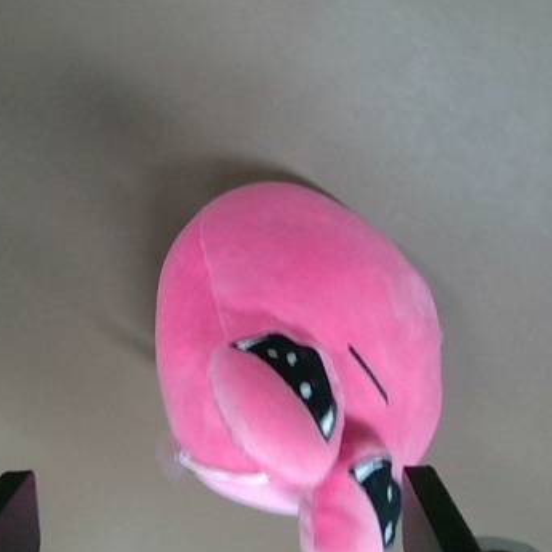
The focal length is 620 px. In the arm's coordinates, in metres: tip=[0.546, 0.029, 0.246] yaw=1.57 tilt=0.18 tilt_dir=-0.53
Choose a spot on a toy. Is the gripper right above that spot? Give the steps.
Toy: pixel (298, 365)
Where the gripper would land: (251, 348)
Error right in the picture ~ 0.018 m
Error up in the picture ~ -0.008 m
Picture right, in the arm's axes = (cos(yaw), sin(yaw)) = (cos(1.57), sin(1.57)) = (0.001, 1.000)
Picture up, in the arm's axes = (-sin(yaw), cos(yaw)) = (-1.000, 0.001)
Move = error right * picture right + error up * picture up = 0.018 * (0.001, 1.000) + (-0.008) * (-1.000, 0.001) = (0.008, 0.018) m
Goal = tip + move = (0.546, 0.029) + (0.008, 0.018) = (0.554, 0.047) m
Length of the move = sqrt(0.008**2 + 0.018**2) = 0.01970 m
Lined up (within 0.02 m)? 0.01970 < 0.02, so yes
